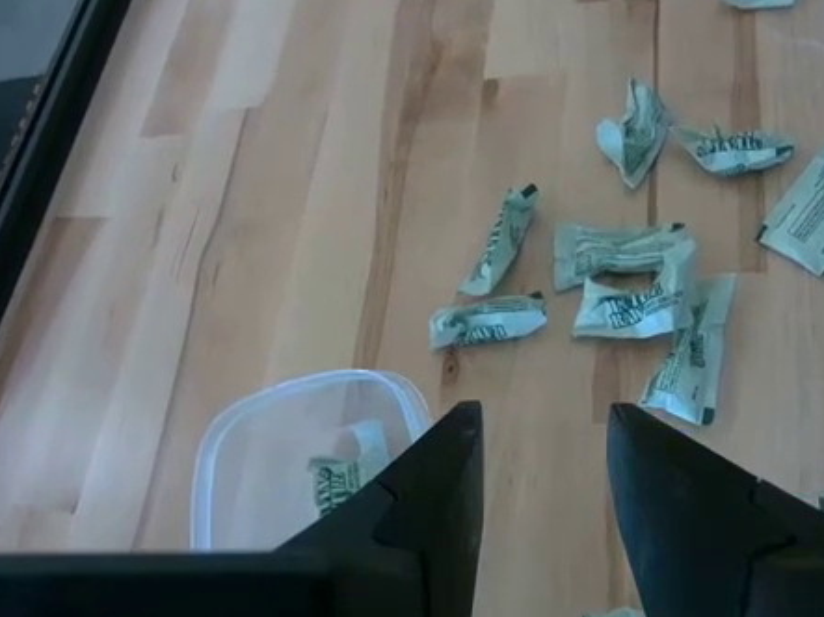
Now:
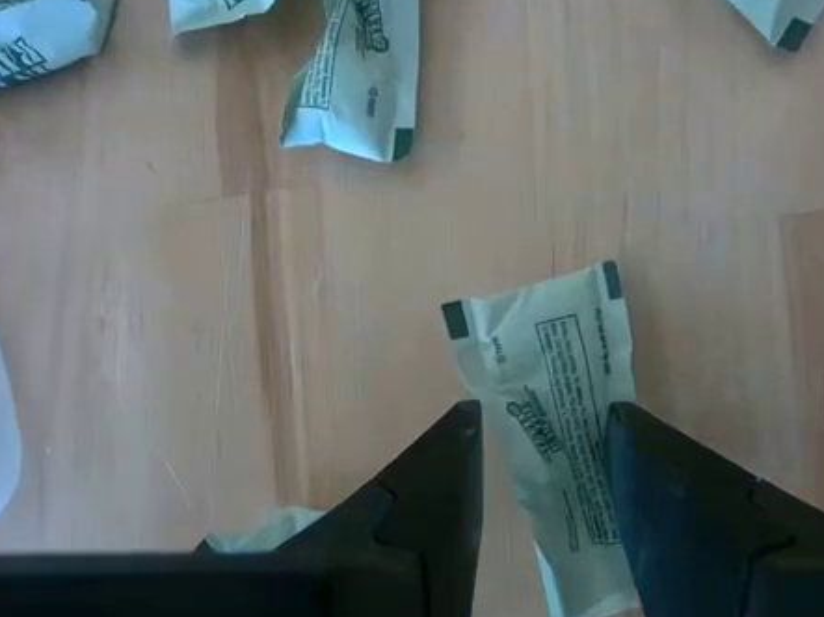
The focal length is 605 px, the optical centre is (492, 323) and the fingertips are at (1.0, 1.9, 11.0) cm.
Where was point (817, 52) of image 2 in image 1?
out of view
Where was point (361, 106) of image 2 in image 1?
[689, 394]
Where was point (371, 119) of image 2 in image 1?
[693, 401]
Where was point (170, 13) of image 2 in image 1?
[575, 323]
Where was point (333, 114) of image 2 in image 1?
[675, 396]
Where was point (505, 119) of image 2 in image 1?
[764, 412]
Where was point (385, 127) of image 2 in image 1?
[699, 406]
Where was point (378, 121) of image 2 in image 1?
[697, 403]
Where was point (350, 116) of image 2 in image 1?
[684, 398]
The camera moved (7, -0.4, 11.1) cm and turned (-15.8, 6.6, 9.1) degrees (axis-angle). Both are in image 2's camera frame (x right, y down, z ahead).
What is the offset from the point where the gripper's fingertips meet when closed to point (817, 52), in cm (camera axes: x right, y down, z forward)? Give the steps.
Match in image 1: out of view, so can't triangulate
Estimated depth ≈ 10.9 cm
Right of the camera = (x − centre x) × depth / focal length = (817 − 492) × 10.9 / 605 = 5.9 cm
Down from the camera = (y − centre y) × depth / focal length = (52 − 323) × 10.9 / 605 = -4.9 cm
Offset = (right, down, depth) − fingertips = (5.9, -4.9, 10.9) − (1.0, 1.9, 11.0) = (4.9, -6.8, -0.1) cm
Between the fingers? no
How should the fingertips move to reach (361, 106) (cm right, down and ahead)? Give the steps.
Match in image 1: (689, 394)
Lens distortion: small
Corrected for the turn = (689, 394) rotated by (15.8, -6.6, -9.1) degrees = (612, 201)
Disparity in x = 612 − 361 = 251 px
Pixels from centre = 612 − 492 = 120 px
Depth = (focal length × move right − pixels from centre × move ahead) / disparity = (605 × 7 − 120 × 11.1) / 251 = (4235 − 1332) / 251 = 2903 / 251 = 11.6 cm
Right of the camera = (x − centre x) × depth / focal length = (361 − 492) × 11.6 / 605 = -2.5 cm
Down from the camera = (y − centre y) × depth / focal length = (106 − 323) × 11.6 / 605 = -4.2 cm
Offset = (right, down, depth) − fingertips = (-2.5, -4.2, 11.6) − (1.0, 1.9, 11.0) = (-3.5, -6.1, 0.6) cm
Between the fingers? no
